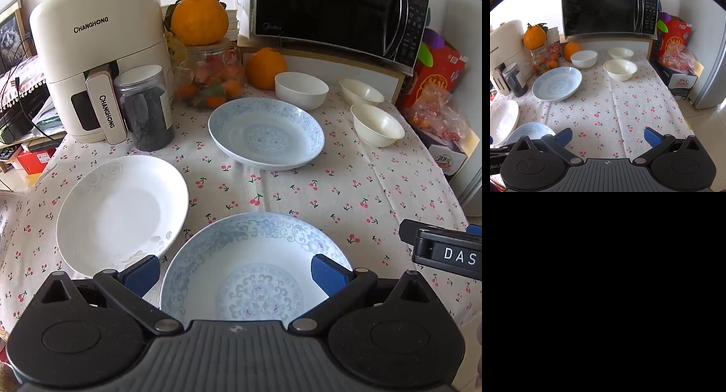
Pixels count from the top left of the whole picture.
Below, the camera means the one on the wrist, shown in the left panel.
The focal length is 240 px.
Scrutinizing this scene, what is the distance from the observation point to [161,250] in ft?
0.708

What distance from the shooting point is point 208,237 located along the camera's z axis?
0.226 m

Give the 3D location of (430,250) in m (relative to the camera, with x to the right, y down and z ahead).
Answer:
(0.104, 0.029, 0.094)

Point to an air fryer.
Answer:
[96, 67]

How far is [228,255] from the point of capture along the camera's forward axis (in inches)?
9.07

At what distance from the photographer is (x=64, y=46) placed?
0.209 m

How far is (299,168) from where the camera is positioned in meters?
0.328

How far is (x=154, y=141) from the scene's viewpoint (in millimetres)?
334

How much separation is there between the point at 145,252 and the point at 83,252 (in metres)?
0.081

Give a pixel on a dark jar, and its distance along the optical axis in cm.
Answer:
(146, 108), 29.1 cm

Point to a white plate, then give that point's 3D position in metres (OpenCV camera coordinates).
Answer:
[121,211], at (-0.150, 0.019, 0.267)

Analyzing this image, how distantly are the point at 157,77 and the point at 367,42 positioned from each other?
1.620 ft

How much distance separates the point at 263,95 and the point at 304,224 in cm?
33.5

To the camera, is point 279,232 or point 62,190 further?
point 62,190

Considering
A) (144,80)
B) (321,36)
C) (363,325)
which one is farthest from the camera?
(321,36)

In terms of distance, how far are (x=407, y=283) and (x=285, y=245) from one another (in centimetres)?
16.5

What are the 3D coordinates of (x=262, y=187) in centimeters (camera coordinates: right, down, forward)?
(2.8, -1.1, 29.9)

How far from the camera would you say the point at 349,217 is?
275mm

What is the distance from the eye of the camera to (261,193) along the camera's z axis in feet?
0.959

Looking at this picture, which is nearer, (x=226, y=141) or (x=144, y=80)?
(x=144, y=80)
